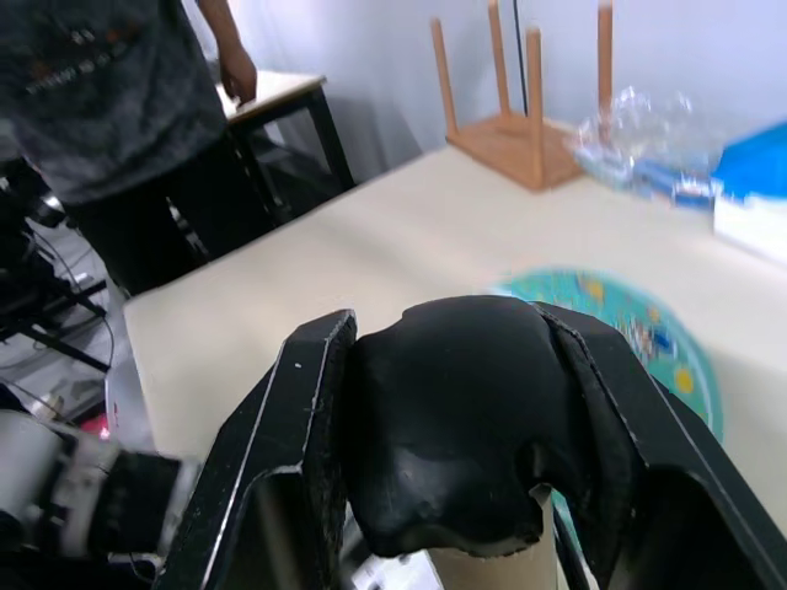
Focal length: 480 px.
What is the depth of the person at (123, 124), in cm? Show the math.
True span ≈ 34.5 cm
Endpoints: (33, 164), (213, 86)
Span in pixels = √((213 − 33)² + (164 − 86)²) = 196 px
Distance from the camera = focal length × true span ÷ span in pixels = 480 × 34.5 ÷ 196 = 84.5 cm
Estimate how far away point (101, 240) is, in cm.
92.1
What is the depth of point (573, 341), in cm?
7.7
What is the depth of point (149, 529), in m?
0.284
